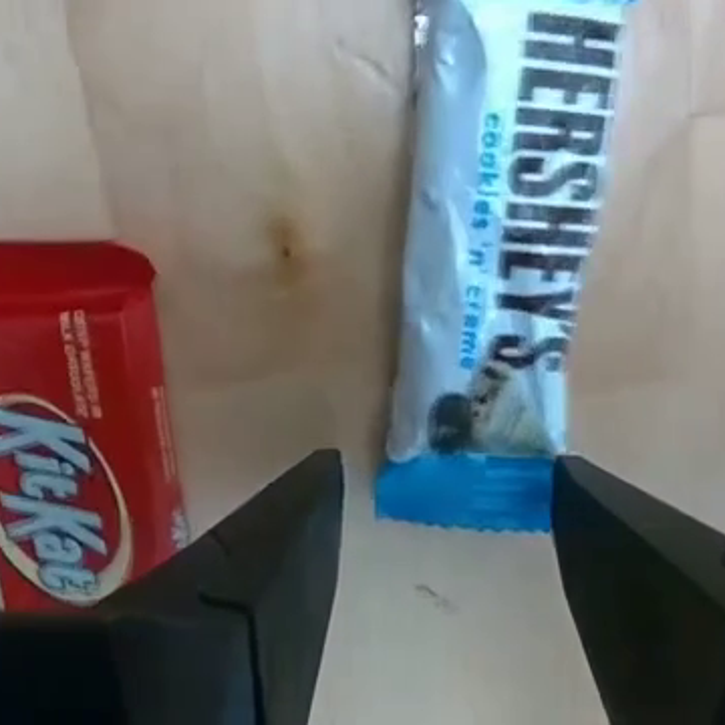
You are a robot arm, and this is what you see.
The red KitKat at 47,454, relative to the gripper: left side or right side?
I'd say left.
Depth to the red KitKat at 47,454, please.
It's 9.8cm away.
